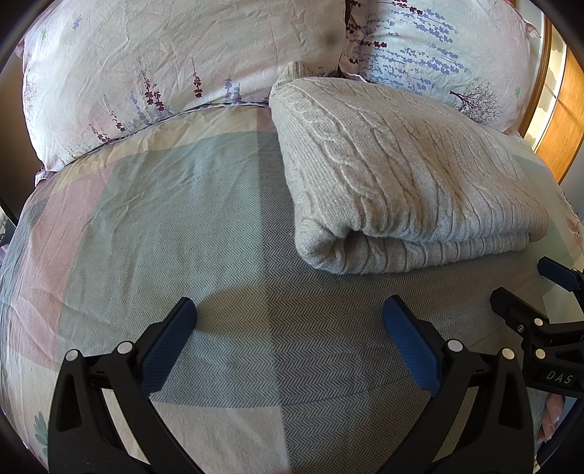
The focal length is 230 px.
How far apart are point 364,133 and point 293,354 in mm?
126

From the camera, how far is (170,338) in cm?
8.4

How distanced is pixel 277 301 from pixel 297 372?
0.136ft

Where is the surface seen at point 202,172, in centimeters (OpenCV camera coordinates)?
(-7.4, -6.0, 17.6)

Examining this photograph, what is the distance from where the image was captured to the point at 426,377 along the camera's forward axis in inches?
2.44

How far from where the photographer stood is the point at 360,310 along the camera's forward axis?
12.0cm

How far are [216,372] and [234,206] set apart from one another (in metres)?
0.110

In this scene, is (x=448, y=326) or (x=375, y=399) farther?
(x=448, y=326)

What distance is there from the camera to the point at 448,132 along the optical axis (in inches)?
5.19

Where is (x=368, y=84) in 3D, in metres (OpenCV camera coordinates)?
(0.076, -0.153, 0.167)

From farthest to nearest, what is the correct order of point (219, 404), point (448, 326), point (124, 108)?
point (124, 108) → point (448, 326) → point (219, 404)

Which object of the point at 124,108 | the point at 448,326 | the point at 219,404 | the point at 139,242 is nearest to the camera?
the point at 219,404

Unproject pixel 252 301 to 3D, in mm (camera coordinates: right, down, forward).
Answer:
(-21, 33, 123)

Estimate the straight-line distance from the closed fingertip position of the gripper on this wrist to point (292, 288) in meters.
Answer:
0.010

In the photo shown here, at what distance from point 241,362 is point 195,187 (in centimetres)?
13.6

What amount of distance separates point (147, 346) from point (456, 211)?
164 mm

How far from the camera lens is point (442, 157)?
11.8cm

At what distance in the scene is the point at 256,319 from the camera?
11.7 cm

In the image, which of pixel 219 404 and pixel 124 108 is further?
pixel 124 108

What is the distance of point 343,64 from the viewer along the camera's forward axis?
0.233 metres

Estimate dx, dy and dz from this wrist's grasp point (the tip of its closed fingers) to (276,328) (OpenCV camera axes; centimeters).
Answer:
(-0.7, 1.1, -1.6)

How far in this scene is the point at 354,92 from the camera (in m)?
0.152

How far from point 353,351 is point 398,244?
0.208 feet

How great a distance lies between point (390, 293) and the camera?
12.5 centimetres

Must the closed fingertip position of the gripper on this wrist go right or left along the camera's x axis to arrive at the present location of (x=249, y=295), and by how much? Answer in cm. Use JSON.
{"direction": "left", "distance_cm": 2.2}

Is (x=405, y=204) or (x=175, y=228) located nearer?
(x=405, y=204)

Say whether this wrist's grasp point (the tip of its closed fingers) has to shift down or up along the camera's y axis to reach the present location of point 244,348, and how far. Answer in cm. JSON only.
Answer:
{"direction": "down", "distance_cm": 2.1}
